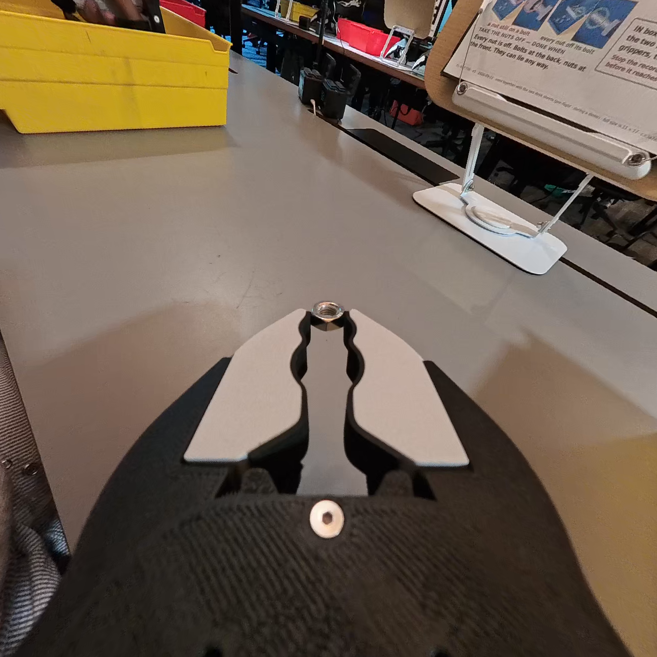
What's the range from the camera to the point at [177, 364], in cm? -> 18.4 cm
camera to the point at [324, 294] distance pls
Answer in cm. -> 25.8 cm
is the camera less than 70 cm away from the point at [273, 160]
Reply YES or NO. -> YES
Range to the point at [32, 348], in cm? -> 17.1 cm
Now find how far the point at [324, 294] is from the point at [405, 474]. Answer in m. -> 0.208 m
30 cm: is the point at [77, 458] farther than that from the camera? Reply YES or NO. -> NO
